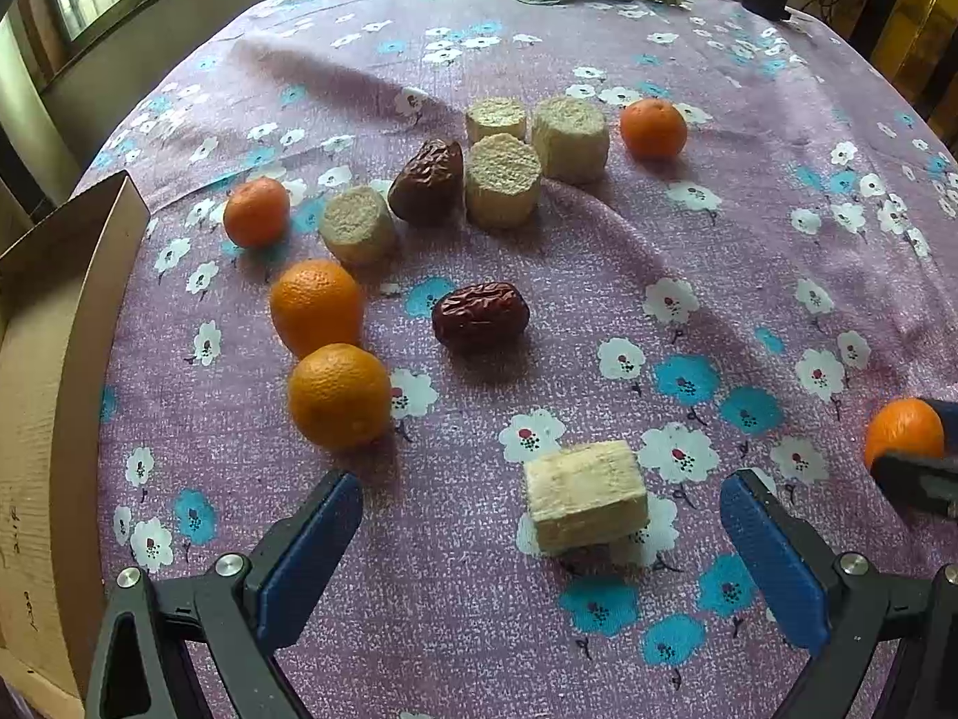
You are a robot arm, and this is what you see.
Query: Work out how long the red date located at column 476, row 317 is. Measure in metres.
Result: Looks like 0.031 meters.
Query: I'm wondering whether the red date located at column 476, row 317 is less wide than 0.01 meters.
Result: no
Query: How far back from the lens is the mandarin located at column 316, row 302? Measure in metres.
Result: Depth: 0.119 meters.
